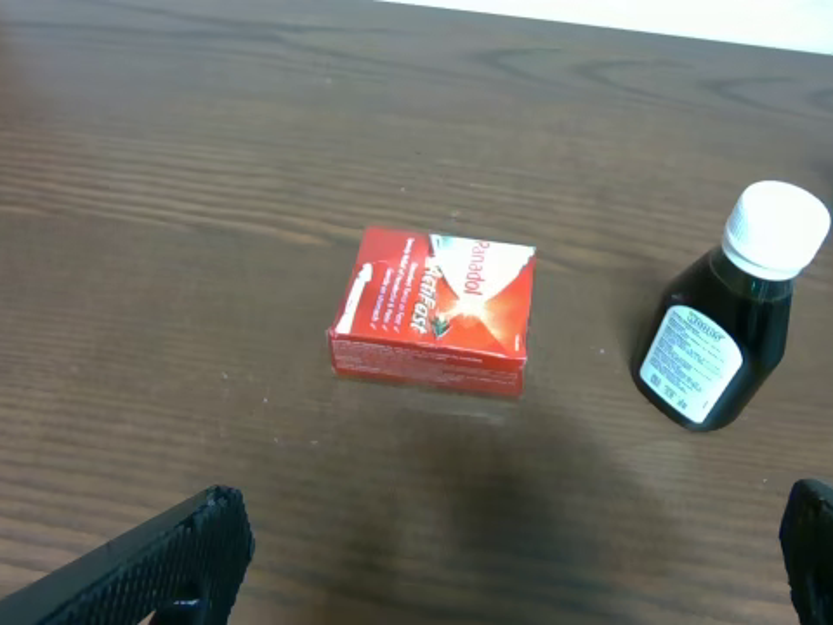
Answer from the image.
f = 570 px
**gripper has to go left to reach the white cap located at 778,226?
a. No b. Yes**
a.

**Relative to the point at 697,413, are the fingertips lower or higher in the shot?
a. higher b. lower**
b.

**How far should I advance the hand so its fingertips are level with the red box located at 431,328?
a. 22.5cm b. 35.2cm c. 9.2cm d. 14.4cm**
d.

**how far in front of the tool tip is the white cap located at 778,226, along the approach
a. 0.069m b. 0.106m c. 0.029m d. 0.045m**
b.

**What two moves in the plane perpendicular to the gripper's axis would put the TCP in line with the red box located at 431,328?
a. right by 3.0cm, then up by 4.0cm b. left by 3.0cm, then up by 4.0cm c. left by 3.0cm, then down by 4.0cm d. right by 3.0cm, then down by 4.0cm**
c.

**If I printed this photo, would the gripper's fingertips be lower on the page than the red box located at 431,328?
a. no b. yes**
b.

